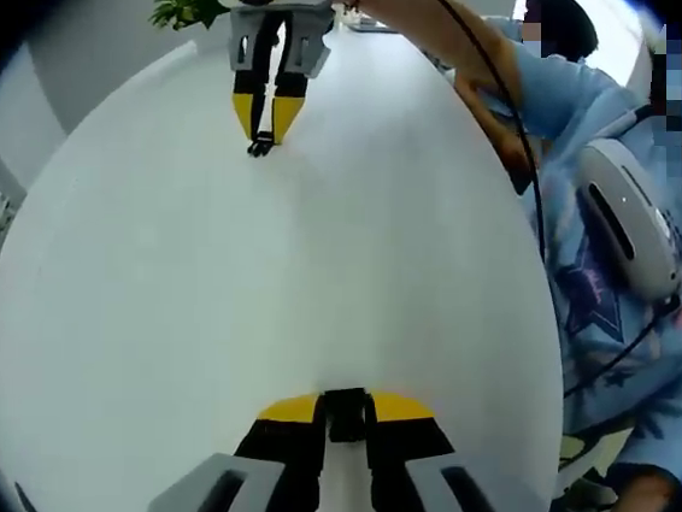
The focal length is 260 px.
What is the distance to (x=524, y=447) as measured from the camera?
93 millimetres

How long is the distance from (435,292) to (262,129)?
0.226 meters

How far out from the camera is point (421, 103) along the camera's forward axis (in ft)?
0.890

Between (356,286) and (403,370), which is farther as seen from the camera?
(356,286)

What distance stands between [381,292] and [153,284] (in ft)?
0.522

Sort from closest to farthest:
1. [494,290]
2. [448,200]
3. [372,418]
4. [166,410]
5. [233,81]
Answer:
1. [372,418]
2. [166,410]
3. [494,290]
4. [448,200]
5. [233,81]

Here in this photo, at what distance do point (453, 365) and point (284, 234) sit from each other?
13.3 centimetres

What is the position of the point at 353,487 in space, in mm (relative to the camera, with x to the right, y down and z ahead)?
(7, 118, 91)

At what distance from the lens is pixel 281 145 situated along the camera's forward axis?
218 millimetres

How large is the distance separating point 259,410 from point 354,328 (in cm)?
7.0

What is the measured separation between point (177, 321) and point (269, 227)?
8.9 cm

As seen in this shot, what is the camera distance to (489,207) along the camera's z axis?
18.3 centimetres

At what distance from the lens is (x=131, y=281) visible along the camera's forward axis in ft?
0.487

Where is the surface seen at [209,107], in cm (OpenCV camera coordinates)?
(-18.2, -21.2, 27.9)

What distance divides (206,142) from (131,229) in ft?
0.397

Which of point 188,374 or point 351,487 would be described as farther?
point 188,374

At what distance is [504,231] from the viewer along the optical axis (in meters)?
0.172

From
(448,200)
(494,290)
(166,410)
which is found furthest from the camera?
(448,200)

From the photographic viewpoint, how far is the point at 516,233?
17.2 centimetres

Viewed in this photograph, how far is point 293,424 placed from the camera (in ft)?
0.237

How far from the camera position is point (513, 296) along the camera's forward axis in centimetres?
14.5

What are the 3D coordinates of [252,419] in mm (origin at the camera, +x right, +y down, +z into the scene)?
(-47, 86, 109)
